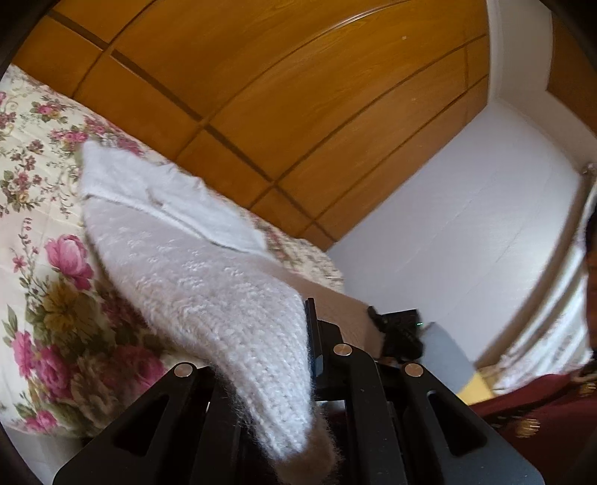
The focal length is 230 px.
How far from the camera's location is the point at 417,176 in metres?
1.405

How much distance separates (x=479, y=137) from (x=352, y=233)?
133.4 cm

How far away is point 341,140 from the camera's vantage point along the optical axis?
883 mm

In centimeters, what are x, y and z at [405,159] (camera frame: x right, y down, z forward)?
(65.4, -55.5, 122.3)

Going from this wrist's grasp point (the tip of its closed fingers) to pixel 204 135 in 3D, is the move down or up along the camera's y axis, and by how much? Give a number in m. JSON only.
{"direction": "up", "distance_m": 0.376}

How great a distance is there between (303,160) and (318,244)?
26.32 inches

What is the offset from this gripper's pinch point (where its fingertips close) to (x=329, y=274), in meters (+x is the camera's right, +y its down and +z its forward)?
(0.158, 0.090, 1.055)

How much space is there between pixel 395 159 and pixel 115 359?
1.399 meters

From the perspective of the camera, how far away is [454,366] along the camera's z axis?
0.862m

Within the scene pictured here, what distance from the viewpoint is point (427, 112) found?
0.980 m

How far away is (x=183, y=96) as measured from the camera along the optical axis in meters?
0.460

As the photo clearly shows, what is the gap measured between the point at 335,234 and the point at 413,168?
2.343ft

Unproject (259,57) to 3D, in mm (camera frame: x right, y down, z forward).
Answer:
(-112, -542, 472)

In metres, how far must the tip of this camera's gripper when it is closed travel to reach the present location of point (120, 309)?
0.170

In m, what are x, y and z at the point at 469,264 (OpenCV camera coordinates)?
(1.054, 0.091, 1.139)

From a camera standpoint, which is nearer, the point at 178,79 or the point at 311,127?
the point at 178,79

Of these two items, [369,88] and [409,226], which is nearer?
[369,88]

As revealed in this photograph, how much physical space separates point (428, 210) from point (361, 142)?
71.6cm

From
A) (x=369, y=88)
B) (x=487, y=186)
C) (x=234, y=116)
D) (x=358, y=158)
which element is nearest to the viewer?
(x=234, y=116)

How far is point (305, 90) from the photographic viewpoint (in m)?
0.629

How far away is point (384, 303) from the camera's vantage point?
1316 millimetres

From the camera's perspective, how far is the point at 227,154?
2.234ft

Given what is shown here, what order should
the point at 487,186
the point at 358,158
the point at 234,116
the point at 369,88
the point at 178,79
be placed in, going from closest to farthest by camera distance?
the point at 178,79 → the point at 234,116 → the point at 369,88 → the point at 358,158 → the point at 487,186

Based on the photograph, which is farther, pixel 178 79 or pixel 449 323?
pixel 449 323

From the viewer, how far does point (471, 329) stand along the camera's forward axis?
105.3 centimetres

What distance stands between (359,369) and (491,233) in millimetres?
1610

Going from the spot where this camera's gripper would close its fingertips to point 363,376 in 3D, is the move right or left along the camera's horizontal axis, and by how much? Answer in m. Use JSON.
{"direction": "right", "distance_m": 0.021}
